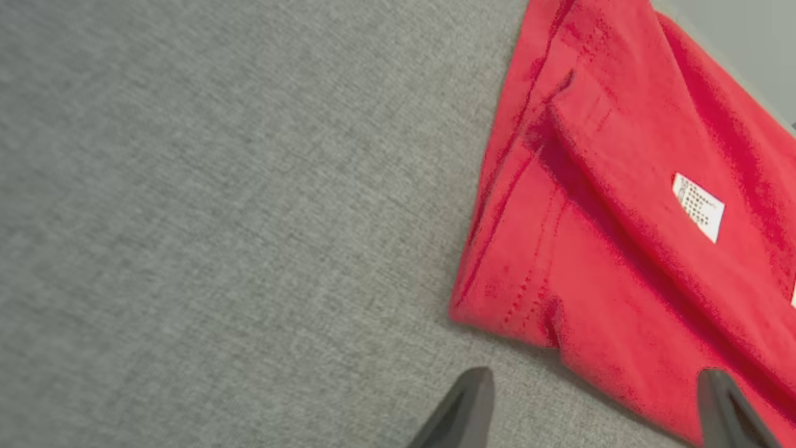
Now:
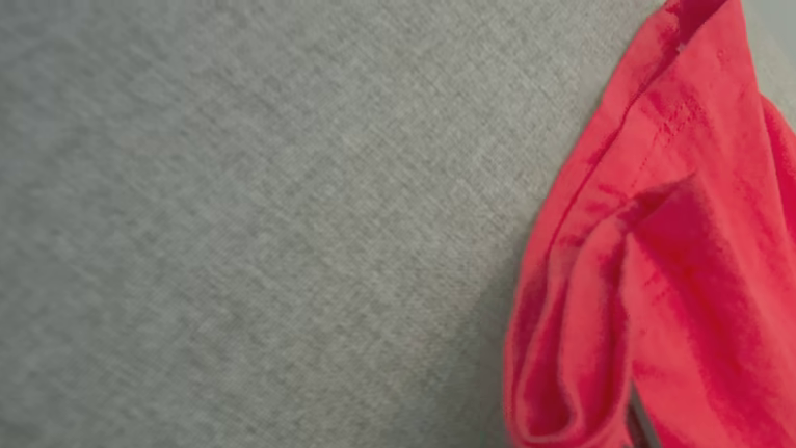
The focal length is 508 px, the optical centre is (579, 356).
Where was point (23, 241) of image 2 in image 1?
out of view
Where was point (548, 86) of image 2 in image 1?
[401, 194]
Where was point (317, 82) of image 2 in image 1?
[132, 278]
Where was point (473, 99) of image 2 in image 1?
[312, 238]
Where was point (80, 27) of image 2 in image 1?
out of view
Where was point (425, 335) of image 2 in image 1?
out of view
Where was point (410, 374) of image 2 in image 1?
out of view
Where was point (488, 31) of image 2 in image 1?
[325, 156]
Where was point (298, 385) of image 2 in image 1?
out of view
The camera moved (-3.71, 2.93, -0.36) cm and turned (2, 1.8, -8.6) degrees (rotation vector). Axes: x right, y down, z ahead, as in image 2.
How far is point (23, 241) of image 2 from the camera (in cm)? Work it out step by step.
In image 1: out of view, so can't triangulate
Depth by eye ≈ 6.9 cm
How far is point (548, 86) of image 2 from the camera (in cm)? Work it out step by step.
In image 1: (401, 194)
Lens distortion: small
Without the rotation = (401, 194) rotated by (-2, -1.8, 8.6) degrees = (410, 186)
Disparity in x = 410 - 548 = -138 px
Pixels from centre = 410 - 579 = -169 px
Depth = (focal length · move right - pixels from centre · move ahead) / disparity = (508 · (-3.71) - (-169) · (-0.36)) / (-138) = (-1884.68 - 60.84) / (-138) = -1945.52 / (-138) = 14.1 cm
